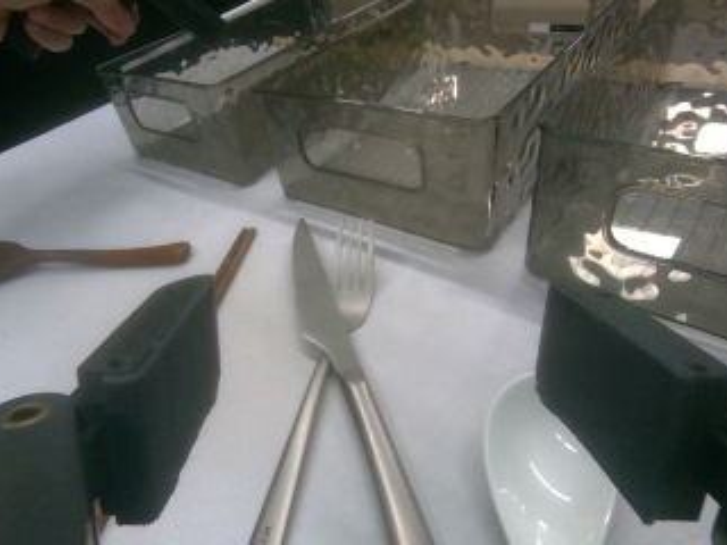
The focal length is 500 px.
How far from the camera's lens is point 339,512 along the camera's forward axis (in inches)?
6.82

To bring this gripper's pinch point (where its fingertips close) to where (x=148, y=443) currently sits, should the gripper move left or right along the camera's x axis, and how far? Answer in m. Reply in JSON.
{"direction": "left", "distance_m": 0.031}

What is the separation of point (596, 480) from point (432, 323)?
9.5 centimetres

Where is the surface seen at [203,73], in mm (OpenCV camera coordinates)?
(-153, -189, 461)

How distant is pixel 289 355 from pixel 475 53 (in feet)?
1.191

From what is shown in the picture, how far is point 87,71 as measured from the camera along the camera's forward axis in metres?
0.566

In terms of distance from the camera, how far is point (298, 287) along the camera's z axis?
253 millimetres

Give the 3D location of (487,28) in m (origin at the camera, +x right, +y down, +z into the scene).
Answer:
(0.110, -0.219, 0.449)

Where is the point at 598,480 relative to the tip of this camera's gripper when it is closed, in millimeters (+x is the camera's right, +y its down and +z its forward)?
(73, 60, 49)

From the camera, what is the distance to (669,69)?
387 millimetres

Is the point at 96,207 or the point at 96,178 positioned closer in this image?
the point at 96,207

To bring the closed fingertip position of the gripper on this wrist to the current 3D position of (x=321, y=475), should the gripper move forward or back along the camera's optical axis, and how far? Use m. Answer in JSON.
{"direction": "forward", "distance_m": 0.072}

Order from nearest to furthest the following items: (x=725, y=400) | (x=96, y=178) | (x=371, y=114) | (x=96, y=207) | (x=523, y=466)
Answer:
(x=725, y=400) < (x=523, y=466) < (x=371, y=114) < (x=96, y=207) < (x=96, y=178)

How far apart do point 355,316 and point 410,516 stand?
0.100 m

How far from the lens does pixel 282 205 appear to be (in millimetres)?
333

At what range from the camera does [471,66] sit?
18.43 inches

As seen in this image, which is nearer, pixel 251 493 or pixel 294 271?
pixel 251 493

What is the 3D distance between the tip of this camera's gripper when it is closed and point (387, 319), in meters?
0.131

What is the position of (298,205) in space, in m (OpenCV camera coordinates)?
(-0.044, -0.045, 0.329)

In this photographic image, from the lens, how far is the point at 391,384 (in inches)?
8.37

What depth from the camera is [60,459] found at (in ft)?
0.170

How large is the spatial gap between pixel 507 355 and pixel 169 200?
26.5 cm

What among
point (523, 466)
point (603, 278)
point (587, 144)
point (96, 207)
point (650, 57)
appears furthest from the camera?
point (96, 207)

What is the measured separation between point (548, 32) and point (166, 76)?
0.335 meters

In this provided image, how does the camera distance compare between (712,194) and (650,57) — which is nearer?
(712,194)

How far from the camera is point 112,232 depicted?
33.5 cm

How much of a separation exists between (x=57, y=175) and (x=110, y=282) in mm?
192
